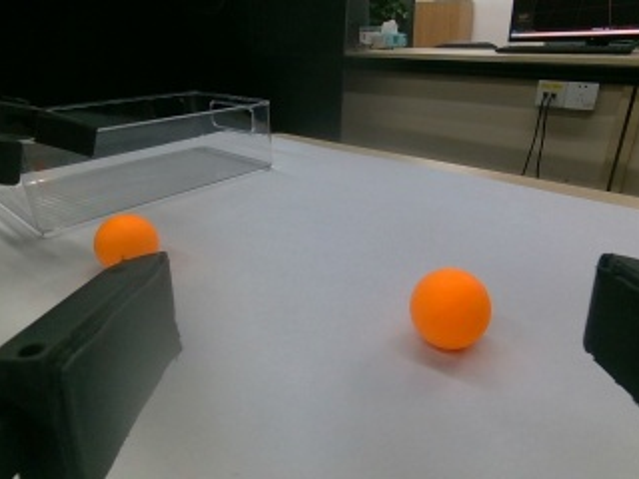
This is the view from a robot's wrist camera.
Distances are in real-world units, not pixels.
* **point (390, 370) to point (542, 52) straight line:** 153 centimeters
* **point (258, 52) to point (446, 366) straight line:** 117 centimeters
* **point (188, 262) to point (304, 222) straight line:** 10 centimeters
